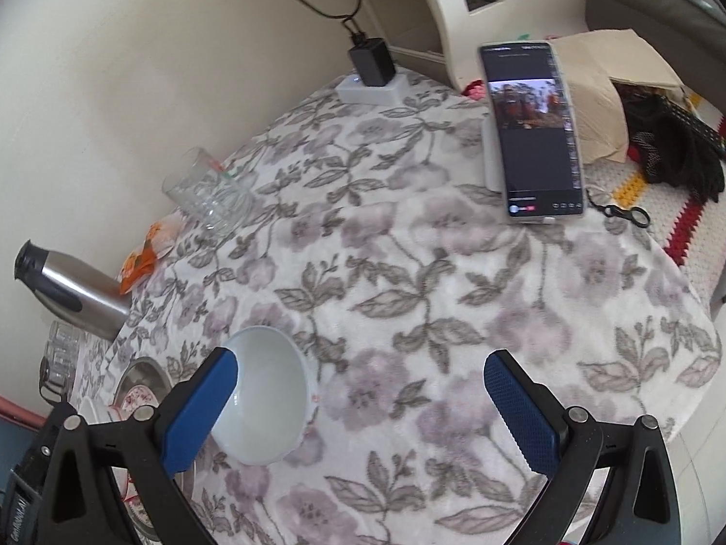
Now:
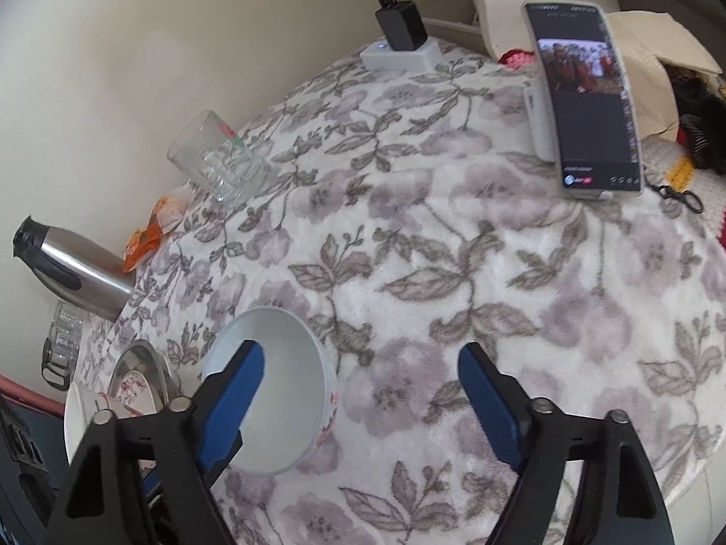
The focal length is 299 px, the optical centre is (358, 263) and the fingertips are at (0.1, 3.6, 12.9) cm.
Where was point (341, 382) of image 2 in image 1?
[322, 387]
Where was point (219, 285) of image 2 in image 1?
[213, 306]
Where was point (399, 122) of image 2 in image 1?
[369, 157]
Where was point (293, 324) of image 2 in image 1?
[280, 340]
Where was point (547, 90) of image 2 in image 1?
[495, 129]
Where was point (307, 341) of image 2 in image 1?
[292, 354]
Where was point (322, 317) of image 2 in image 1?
[305, 333]
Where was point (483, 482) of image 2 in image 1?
[443, 467]
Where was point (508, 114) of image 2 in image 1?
[466, 147]
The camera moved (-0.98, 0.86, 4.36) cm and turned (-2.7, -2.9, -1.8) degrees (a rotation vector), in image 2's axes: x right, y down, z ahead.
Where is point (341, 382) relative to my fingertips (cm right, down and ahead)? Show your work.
In image 1: (322, 387)
Lens distortion: too large to triangulate
Estimated depth ≈ 20.4 cm
Right of the camera ≈ -1.2 cm
Down from the camera ≈ 8.6 cm
Offset = (right, down, depth) - fingertips = (-1.2, 8.6, 20.4) - (0.1, 3.6, 12.9) = (-1.3, 5.0, 7.5) cm
Between the fingers? no
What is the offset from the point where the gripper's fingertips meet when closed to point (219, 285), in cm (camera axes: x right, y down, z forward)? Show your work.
In image 1: (213, 306)
Lens distortion: too large to triangulate
Estimated depth ≈ 31.3 cm
Right of the camera ≈ -15.8 cm
Down from the camera ≈ 2.5 cm
Offset = (right, down, depth) - fingertips = (-15.8, 2.5, 31.3) - (0.1, 3.6, 12.9) = (-15.9, -1.1, 18.4) cm
Between the fingers? no
